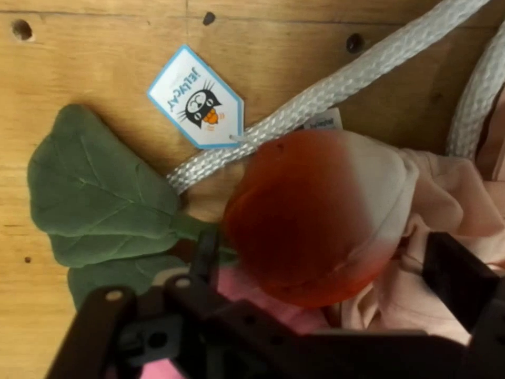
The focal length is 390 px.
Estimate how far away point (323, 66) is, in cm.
18.6
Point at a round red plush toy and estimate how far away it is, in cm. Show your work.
Location: (315, 216)
Endpoints: (278, 298), (353, 134)
Size in the image = sqrt((353 - 278)^2 + (298 - 134)^2) = 180 px
Real size ≈ 7.2 cm
Depth = focal length * real size / size in the image = 390 * 7.2 / 180 = 15.6 cm
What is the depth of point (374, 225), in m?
0.141
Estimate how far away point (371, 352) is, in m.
0.089
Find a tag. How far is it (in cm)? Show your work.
Location: (191, 95)
Endpoints: (163, 67), (238, 142)
Size in the image = sqrt((238 - 163)^2 + (142 - 67)^2) = 106 px
Real size ≈ 5.2 cm
Depth = focal length * real size / size in the image = 390 * 5.2 / 106 = 19.1 cm
